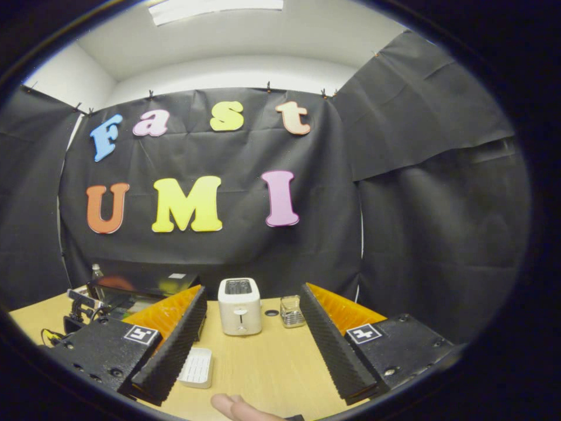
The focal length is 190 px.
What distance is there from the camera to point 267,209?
0.915 metres

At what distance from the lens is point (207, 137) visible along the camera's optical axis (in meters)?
0.900

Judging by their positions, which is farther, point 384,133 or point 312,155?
point 312,155

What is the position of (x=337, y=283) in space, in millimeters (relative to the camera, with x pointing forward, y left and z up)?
(946, -334, -453)

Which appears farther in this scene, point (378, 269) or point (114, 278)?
point (378, 269)

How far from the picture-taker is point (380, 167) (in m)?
0.818

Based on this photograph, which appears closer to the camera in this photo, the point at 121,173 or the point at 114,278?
the point at 114,278

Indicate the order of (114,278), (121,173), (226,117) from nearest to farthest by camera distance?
(114,278)
(121,173)
(226,117)

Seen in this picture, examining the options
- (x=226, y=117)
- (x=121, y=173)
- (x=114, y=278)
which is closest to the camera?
(x=114, y=278)

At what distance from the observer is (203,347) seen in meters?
0.369

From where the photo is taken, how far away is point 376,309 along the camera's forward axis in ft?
2.523

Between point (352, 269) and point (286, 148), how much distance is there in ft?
2.777

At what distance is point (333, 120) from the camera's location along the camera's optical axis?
1088 mm

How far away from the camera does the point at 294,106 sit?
1053mm

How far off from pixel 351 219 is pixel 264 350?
84.0cm

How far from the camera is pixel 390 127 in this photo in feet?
2.299

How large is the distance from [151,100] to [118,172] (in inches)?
23.78

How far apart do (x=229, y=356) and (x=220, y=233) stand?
24.52 inches

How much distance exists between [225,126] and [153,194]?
584 millimetres

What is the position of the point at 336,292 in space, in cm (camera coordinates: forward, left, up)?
(93.8, -33.4, -51.2)

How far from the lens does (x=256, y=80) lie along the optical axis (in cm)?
107.1

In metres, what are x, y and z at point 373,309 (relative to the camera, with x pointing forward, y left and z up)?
(0.795, -0.531, -0.584)

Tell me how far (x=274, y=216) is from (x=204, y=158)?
49.6 centimetres
